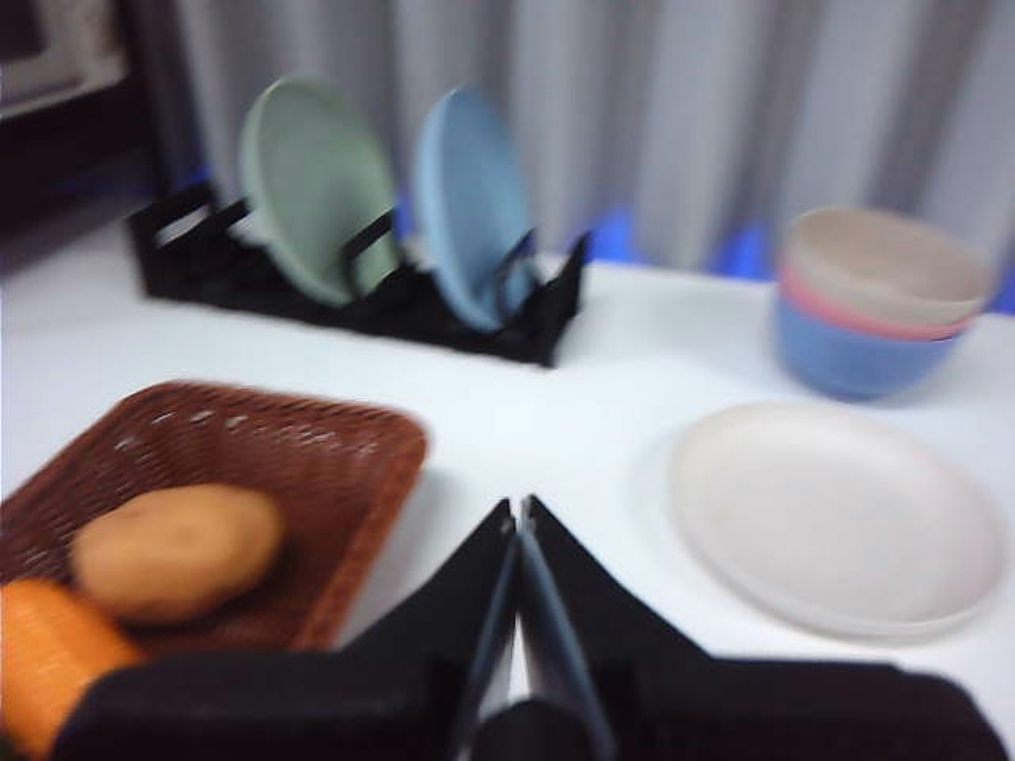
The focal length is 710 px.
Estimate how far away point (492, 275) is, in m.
0.657
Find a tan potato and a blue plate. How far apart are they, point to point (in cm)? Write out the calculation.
Tan potato: at (178, 550), depth ~ 33.5 cm
Blue plate: at (470, 189), depth ~ 63.7 cm
Gap across the image ~ 27.5 cm
Depth gap = 63.7 - 33.5 = 30.2 cm
Distance = sqrt(gap across the image**2 + depth gap**2) = sqrt(27.5**2 + 30.2**2) = 40.8 cm
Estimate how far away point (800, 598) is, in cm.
41.1
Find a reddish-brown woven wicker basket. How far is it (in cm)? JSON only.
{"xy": [340, 463], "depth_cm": 44.5}
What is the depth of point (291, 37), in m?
0.768
